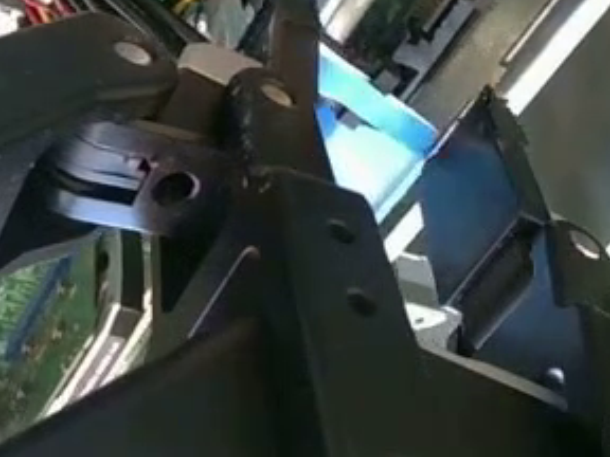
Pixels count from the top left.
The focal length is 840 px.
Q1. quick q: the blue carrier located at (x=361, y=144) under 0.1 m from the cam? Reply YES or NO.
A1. NO

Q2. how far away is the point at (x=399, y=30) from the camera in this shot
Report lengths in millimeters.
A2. Maybe 159 mm.

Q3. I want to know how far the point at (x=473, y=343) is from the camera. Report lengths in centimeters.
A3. The point at (x=473, y=343) sits about 12.3 cm away.

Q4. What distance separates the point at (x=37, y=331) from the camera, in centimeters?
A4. It's 37.2 cm away.

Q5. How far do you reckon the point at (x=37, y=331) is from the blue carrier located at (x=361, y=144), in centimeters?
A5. Best guess: 25.0 cm.

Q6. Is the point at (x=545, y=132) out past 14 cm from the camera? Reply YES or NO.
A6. YES

